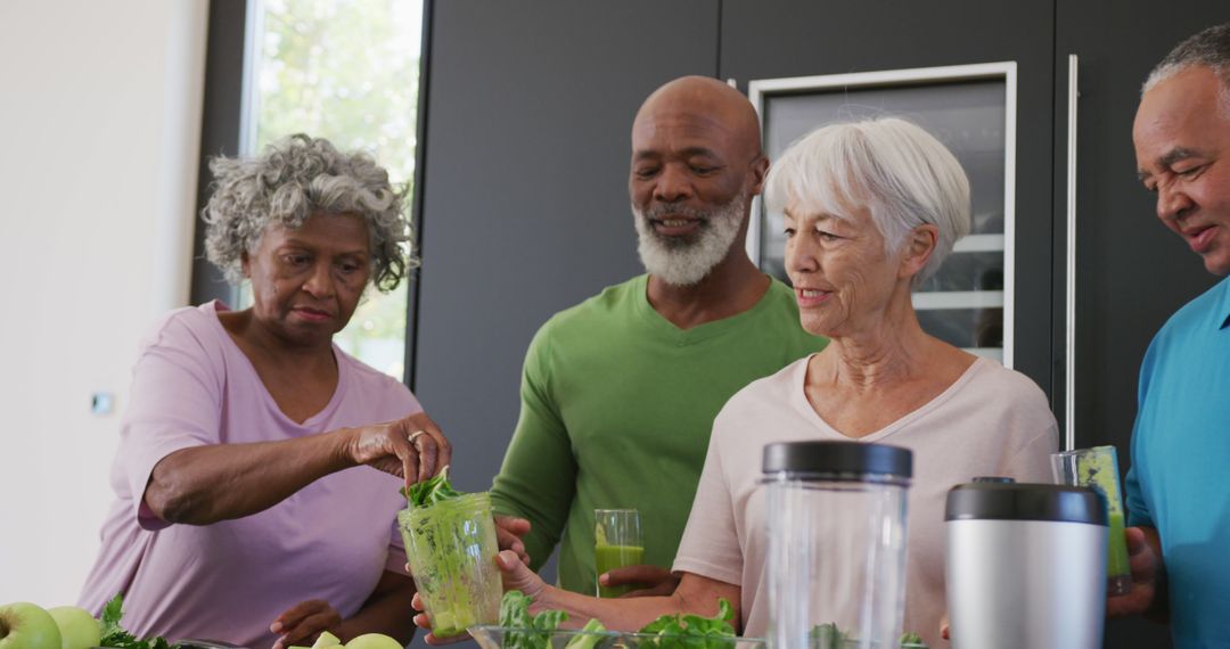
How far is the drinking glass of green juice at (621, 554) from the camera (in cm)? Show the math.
Endpoints: (618, 508), (618, 596)
True span ≈ 11.5 cm
Span in the image = 596 − 508 = 88 px
Focal length ≈ 1350 px
Depth = focal length × true span / span in the image = 1350 × 11.5 / 88 = 176.4 cm
